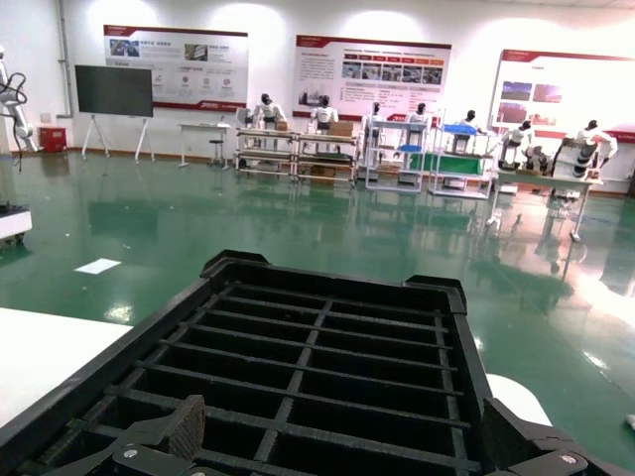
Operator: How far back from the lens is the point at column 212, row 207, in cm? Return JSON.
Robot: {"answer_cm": 426.6}
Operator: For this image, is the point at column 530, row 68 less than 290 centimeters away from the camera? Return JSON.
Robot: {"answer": false}
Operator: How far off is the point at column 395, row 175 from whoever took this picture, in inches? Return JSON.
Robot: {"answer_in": 237.5}
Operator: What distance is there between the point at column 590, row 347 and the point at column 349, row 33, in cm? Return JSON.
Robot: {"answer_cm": 552.0}
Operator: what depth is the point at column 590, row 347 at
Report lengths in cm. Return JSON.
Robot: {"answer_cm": 211.5}
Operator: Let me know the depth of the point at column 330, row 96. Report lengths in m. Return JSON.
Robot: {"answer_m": 6.247}
